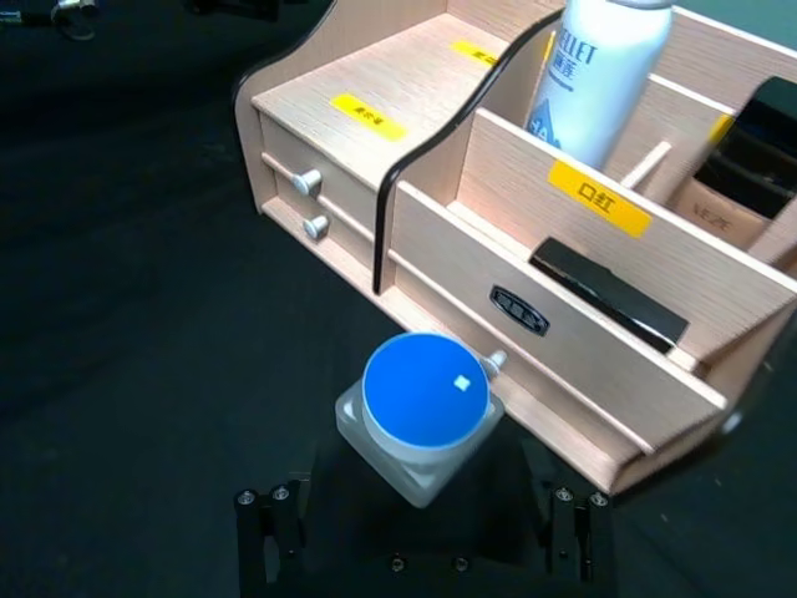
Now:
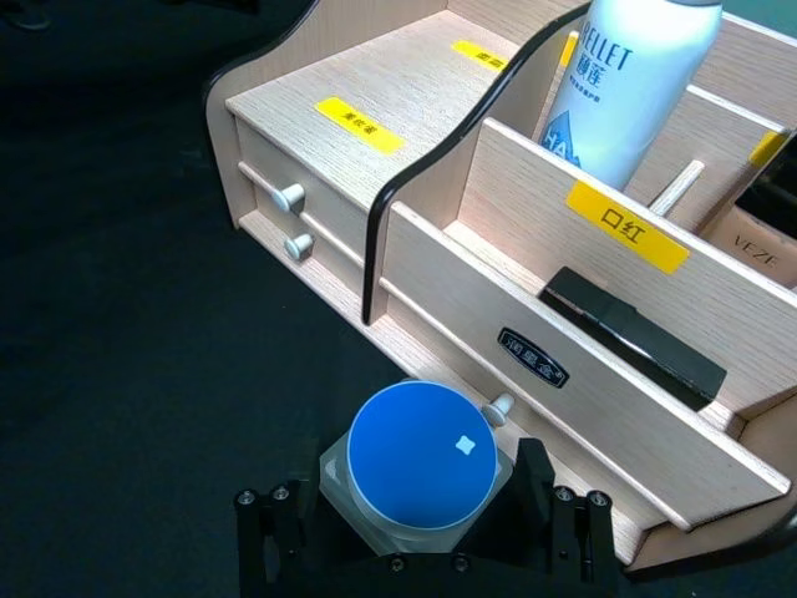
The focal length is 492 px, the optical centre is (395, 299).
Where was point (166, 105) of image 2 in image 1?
[191, 105]
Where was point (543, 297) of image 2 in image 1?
[531, 262]
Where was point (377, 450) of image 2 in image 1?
[388, 387]
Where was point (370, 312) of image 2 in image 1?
[380, 282]
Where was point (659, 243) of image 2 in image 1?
[627, 211]
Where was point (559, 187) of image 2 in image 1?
[542, 166]
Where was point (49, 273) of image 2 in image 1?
[96, 254]
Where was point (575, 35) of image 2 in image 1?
[554, 34]
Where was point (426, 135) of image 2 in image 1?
[427, 124]
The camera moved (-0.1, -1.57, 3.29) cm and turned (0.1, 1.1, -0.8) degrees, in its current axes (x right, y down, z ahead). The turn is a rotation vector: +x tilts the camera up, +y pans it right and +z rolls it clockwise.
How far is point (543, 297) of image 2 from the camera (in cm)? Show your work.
Match in image 1: (531, 262)
Lens distortion: small
Without the rotation = (531, 262) rotated by (-0.1, -1.1, 0.8) degrees = (521, 265)
Parallax in y = 265 - 297 = -32 px
Pixels from centre = 265 - 299 = -34 px
Depth = (focal length * move down - pixels from centre * move ahead) / parallax = (492 * (-1.57) - (-34) * 3.29) / (-32) = (-772.44 - (-111.86)) / (-32) = -660.58 / (-32) = 20.6 cm
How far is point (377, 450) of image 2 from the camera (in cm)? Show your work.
Match in image 1: (388, 387)
Lens distortion: small
Without the rotation = (388, 387) rotated by (-0.1, -1.1, 0.8) degrees = (377, 388)
Parallax in y = 388 - 450 = -62 px
Pixels from centre = 388 - 299 = 89 px
Depth = (focal length * move down - pixels from centre * move ahead) / parallax = (492 * (-1.57) - 89 * 3.29) / (-62) = (-772.44 - 292.81) / (-62) = -1065.25 / (-62) = 17.2 cm
